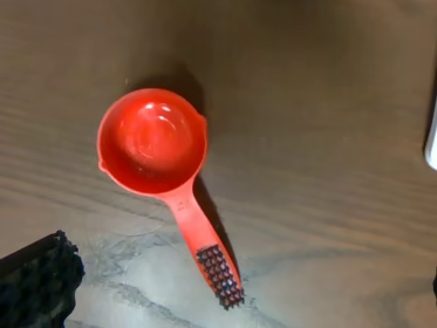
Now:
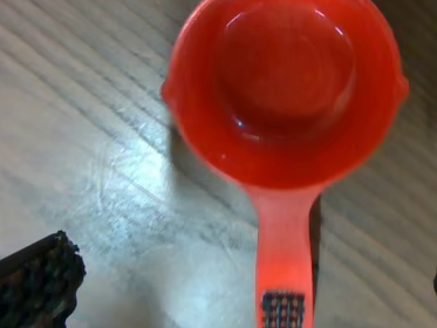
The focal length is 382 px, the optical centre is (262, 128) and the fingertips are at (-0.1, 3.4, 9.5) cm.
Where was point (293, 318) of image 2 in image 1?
[219, 261]
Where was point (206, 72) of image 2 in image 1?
[119, 153]
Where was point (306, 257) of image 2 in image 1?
[204, 219]
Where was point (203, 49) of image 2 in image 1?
[112, 138]
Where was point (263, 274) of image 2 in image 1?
[190, 241]
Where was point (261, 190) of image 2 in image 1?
[165, 193]
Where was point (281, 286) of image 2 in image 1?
[202, 244]
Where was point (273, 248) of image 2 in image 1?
[189, 226]
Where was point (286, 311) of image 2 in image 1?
[213, 259]
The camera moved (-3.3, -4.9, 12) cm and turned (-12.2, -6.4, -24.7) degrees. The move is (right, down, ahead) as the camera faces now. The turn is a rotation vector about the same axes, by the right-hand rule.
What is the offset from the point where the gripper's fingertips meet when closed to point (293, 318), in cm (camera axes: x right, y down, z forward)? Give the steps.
Same point in image 1: (219, 261)
Lens distortion: small
With the camera's turn undone = (219, 261) rotated by (12.2, 6.4, 24.7) degrees = (230, 157)
Disparity in y = 157 - 318 = -161 px
Pixels from centre = 157 - 128 = 29 px
Depth = (focal length * move down - pixels from centre * move ahead) / disparity = (382 * (-4.9) - 29 * 12) / (-161) = (-1871.8 - 348) / (-161) = -2219.8 / (-161) = 13.8 cm
Right of the camera = (x - centre x) * depth / focal length = (293 - 262) * 13.8 / 382 = 1.1 cm
Down from the camera = (y - centre y) * depth / focal length = (318 - 128) * 13.8 / 382 = 6.9 cm
Offset = (right, down, depth) - fingertips = (1.1, 6.9, 13.8) - (-0.1, 3.4, 9.5) = (1.2, 3.5, 4.3) cm
Between the fingers? no
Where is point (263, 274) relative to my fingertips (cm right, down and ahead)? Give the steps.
Same point in image 1: (190, 241)
Lens distortion: small
With the camera's turn undone = (190, 241) rotated by (12.2, 6.4, 24.7) degrees = (212, 128)
Disparity in y = 128 - 274 = -146 px
Pixels from centre = 128 - 128 = 0 px
Depth = (focal length * move down - pixels from centre * move ahead) / disparity = (382 * (-4.9) - 0 * 12) / (-146) = (-1871.8 - 0) / (-146) = -1871.8 / (-146) = 12.8 cm
Right of the camera = (x - centre x) * depth / focal length = (263 - 262) * 12.8 / 382 = 0.0 cm
Down from the camera = (y - centre y) * depth / focal length = (274 - 128) * 12.8 / 382 = 4.9 cm
Offset = (right, down, depth) - fingertips = (0.0, 4.9, 12.8) - (-0.1, 3.4, 9.5) = (0.1, 1.5, 3.3) cm
Between the fingers? no
